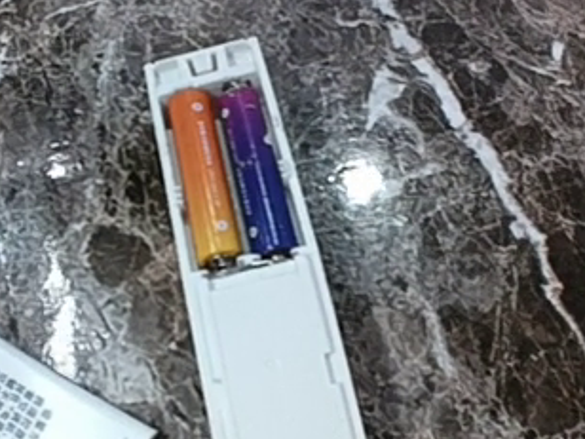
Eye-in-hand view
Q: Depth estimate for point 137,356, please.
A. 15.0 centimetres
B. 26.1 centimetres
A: A
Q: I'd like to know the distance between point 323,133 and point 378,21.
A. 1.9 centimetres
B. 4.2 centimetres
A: B
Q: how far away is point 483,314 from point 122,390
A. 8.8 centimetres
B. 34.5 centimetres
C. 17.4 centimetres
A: A
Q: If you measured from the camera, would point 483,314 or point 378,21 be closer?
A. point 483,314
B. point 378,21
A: A
